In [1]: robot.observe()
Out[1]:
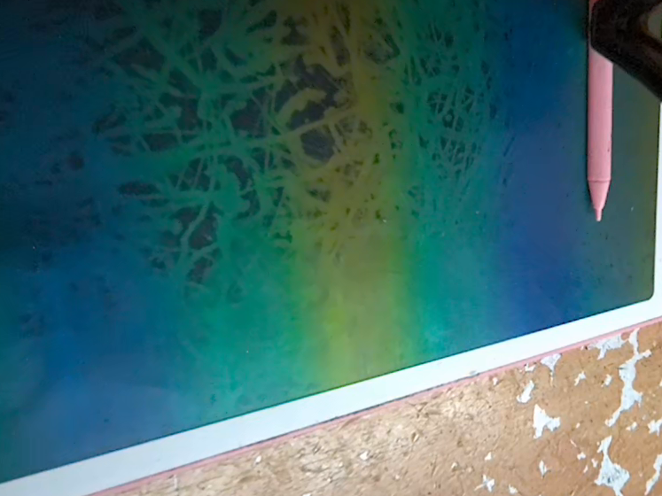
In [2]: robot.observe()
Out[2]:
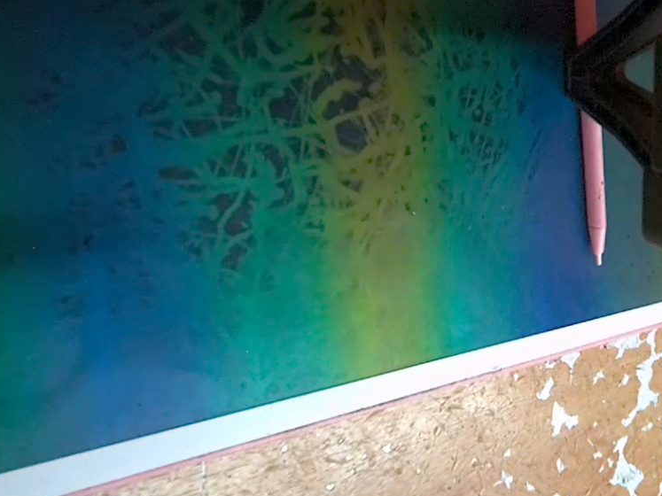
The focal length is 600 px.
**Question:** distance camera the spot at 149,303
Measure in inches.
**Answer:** 7 inches.

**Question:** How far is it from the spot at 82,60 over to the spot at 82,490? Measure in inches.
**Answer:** 4 inches.

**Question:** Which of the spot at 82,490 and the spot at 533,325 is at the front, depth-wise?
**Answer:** The spot at 82,490.

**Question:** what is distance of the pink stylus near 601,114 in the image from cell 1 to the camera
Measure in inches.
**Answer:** 8 inches.

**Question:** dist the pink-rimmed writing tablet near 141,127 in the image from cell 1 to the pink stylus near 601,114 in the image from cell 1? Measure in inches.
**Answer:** 6 inches.

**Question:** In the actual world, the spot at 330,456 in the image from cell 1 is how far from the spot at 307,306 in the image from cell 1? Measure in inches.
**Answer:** 2 inches.

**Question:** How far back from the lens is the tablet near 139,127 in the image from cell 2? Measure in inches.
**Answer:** 6 inches.

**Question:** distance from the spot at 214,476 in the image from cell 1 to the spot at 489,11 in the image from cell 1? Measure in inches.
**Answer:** 6 inches.

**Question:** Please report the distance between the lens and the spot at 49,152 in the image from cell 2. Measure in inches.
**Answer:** 6 inches.

